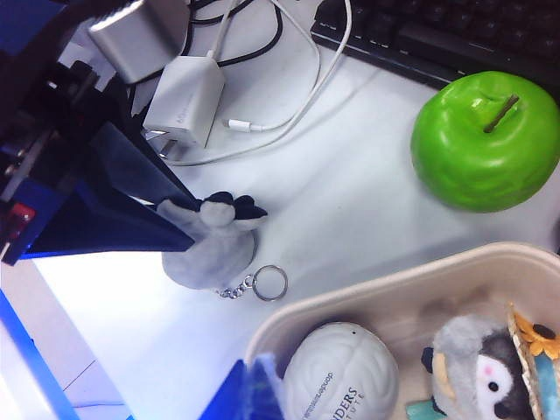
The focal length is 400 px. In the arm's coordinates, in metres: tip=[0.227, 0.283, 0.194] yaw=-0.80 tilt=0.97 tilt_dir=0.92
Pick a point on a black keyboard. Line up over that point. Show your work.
Black keyboard: at (430, 41)
Going straight down, the gripper lands at: (320, 374)
Error right in the image ~ 0.080 m
Error up in the image ~ 0.215 m
Image right, in the arm's axes = (cos(yaw), sin(yaw)) = (cos(-0.80), sin(-0.80)) = (0.697, -0.717)
Image up, in the arm's axes = (-sin(yaw), cos(yaw)) = (0.717, 0.697)
Move = error right * image right + error up * image up = 0.080 * (0.697, -0.717) + 0.215 * (0.717, 0.697) = (0.210, 0.092) m
Goal = tip + move = (0.227, 0.283) + (0.210, 0.092) = (0.437, 0.375) m
Distance to move = sqrt(0.210**2 + 0.092**2) = 0.229 m
Already lined up (within 0.02 m)? 0.229 >= 0.02, so no
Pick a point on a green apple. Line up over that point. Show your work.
Green apple: at (485, 148)
Going straight down, the gripper lands at: (320, 374)
Error right in the image ~ 0.092 m
Error up in the image ~ 0.112 m
Image right, in the arm's axes = (cos(yaw), sin(yaw)) = (cos(-0.80), sin(-0.80)) = (0.697, -0.717)
Image up, in the arm's axes = (-sin(yaw), cos(yaw)) = (0.717, 0.697)
Move = error right * image right + error up * image up = 0.092 * (0.697, -0.717) + 0.112 * (0.717, 0.697) = (0.144, 0.012) m
Goal = tip + move = (0.227, 0.283) + (0.144, 0.012) = (0.371, 0.295) m
Distance to move = sqrt(0.144**2 + 0.012**2) = 0.144 m
Already lined up (within 0.02 m)? 0.144 >= 0.02, so no
